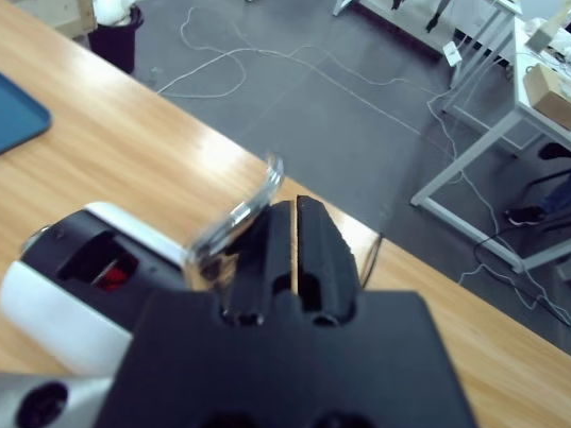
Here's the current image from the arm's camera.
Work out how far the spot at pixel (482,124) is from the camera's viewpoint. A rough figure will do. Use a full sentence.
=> Relative to the camera, the spot at pixel (482,124) sits at a depth of 253 cm.
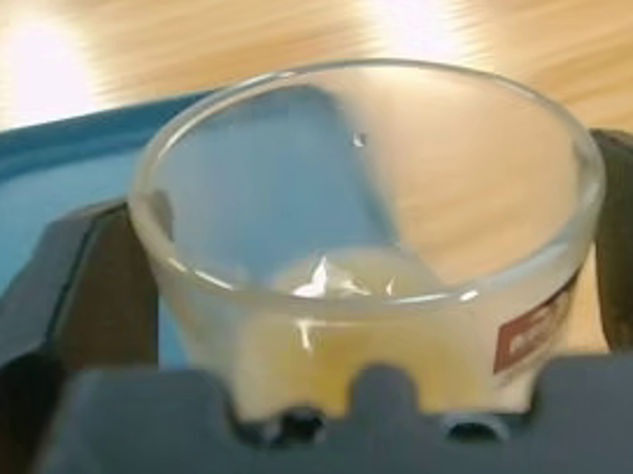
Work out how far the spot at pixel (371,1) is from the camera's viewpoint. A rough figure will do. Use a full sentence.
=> Relative to the camera, the spot at pixel (371,1) sits at a depth of 33 cm.
